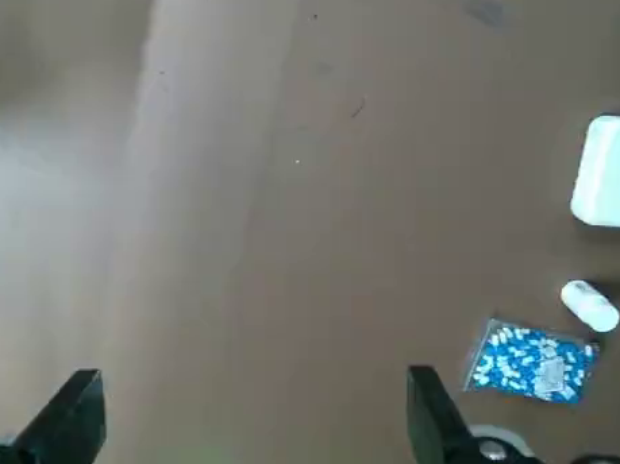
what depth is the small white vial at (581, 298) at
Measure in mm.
544 millimetres.

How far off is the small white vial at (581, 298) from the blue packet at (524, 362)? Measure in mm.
99 millimetres.

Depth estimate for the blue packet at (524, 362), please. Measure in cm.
58.5 centimetres.

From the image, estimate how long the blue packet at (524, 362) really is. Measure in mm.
134 millimetres.

